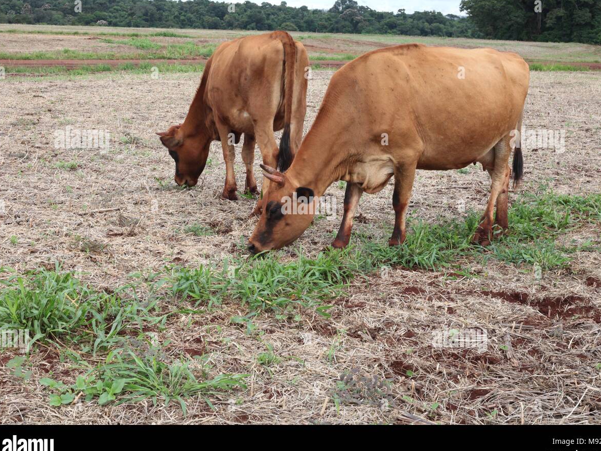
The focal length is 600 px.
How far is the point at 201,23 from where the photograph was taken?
46.7 metres

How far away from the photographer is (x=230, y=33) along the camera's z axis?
3955cm

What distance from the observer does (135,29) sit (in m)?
39.5

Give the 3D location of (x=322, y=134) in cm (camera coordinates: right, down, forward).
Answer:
(20, -81, 529)

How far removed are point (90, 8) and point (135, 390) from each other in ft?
169

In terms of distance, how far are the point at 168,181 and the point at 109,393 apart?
195 inches

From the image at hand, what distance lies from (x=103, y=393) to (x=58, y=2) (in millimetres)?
54865

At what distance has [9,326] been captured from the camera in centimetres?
397

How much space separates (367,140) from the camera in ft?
17.3

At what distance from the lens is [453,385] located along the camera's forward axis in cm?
360

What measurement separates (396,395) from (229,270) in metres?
2.00

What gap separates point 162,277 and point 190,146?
3088 mm

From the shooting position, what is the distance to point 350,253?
556 cm

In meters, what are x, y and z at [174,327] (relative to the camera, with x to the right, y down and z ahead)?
(-0.89, 0.72, 4.21)

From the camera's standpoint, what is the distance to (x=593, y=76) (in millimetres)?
20997

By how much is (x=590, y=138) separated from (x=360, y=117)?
6.86m

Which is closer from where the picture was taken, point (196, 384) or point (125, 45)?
point (196, 384)

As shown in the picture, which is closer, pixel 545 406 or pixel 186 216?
pixel 545 406

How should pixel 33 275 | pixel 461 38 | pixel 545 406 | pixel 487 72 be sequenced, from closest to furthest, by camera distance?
1. pixel 545 406
2. pixel 33 275
3. pixel 487 72
4. pixel 461 38

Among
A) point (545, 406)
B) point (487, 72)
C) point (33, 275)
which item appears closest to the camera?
point (545, 406)

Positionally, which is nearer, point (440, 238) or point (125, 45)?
point (440, 238)

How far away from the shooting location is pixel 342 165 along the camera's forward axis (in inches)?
212

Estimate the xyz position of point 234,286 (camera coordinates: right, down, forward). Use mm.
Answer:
(-519, 479, 4719)
